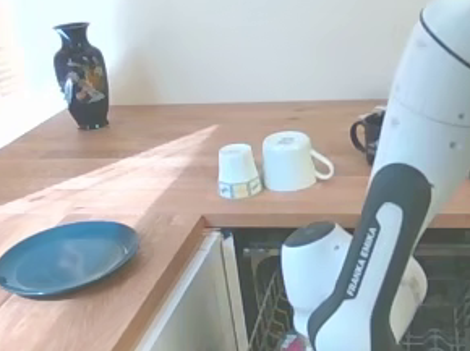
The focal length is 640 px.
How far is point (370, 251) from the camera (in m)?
0.647
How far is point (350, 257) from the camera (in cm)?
66.2
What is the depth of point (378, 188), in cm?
63.2
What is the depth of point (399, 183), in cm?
62.1
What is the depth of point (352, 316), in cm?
67.3
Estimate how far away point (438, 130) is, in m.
0.616
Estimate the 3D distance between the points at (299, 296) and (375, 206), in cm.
21.4
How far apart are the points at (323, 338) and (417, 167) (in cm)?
21.7
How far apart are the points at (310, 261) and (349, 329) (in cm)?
12.1
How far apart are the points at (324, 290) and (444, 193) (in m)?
0.225
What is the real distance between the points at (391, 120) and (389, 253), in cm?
13.3
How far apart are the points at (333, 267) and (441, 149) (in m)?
0.232
